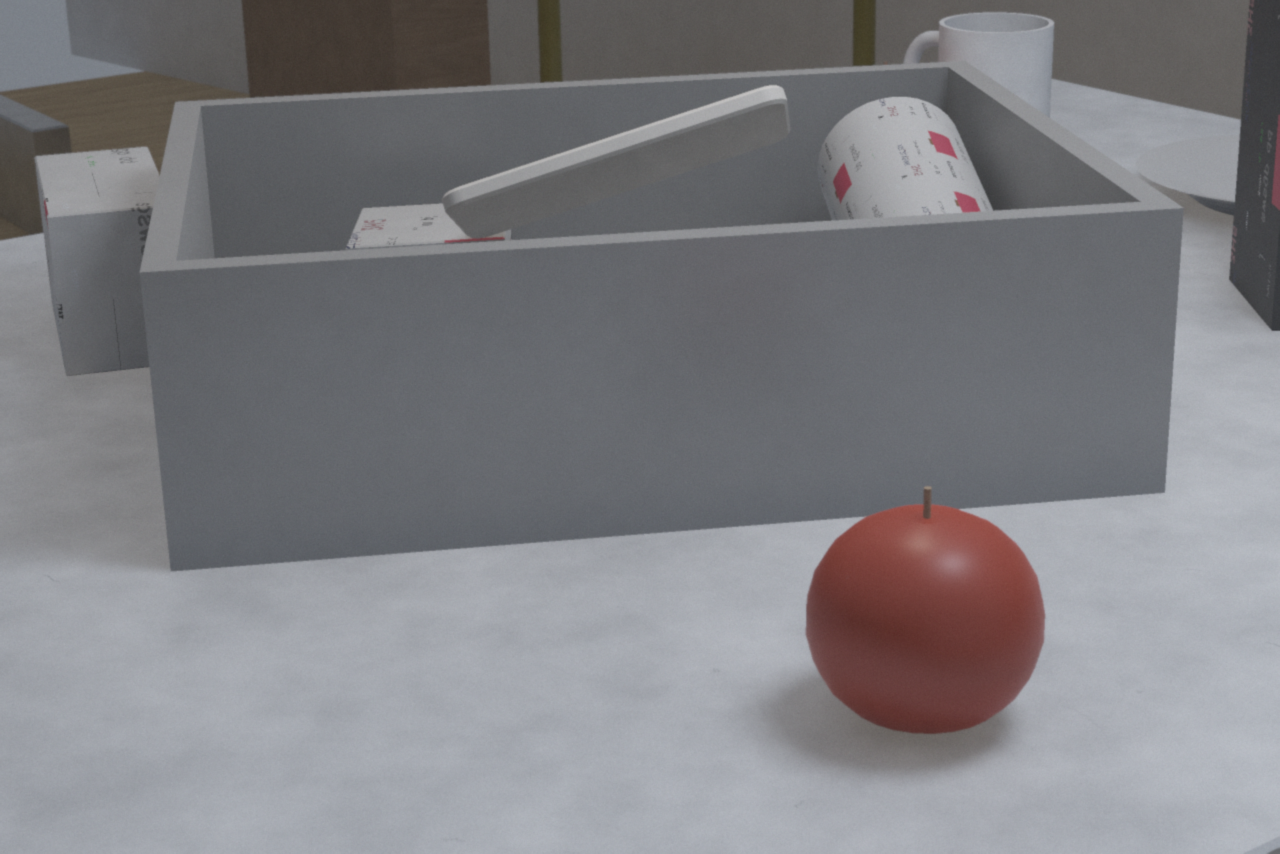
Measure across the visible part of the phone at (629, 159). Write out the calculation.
Real size ≈ 14.7 cm
Edge pixels: (451, 218), (787, 108)
Size in the image = √((787 - 451)² + (218 - 108)²) = 354 px
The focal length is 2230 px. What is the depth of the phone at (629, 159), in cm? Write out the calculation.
Distance = focal length · real size / size in the image = 2230 · 14.7 / 354 = 92.6 cm
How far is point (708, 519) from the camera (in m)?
0.887
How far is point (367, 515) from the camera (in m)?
0.865
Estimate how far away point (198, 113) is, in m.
1.071
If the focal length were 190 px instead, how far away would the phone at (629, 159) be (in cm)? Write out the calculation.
Distance = focal length · real size / size in the image = 190 · 14.7 / 354 = 7.9 cm
